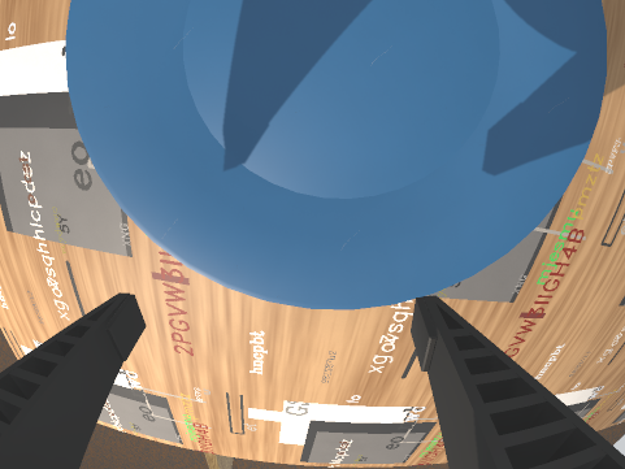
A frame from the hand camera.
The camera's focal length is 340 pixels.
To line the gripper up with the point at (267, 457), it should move 1.7 inches to the left and 9.8 inches down.
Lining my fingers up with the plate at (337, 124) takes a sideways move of 0.9 inches to the right.
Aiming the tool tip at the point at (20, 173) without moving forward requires 6.3 inches to the left and 1.6 inches up.
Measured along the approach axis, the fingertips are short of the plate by 2.2 inches.
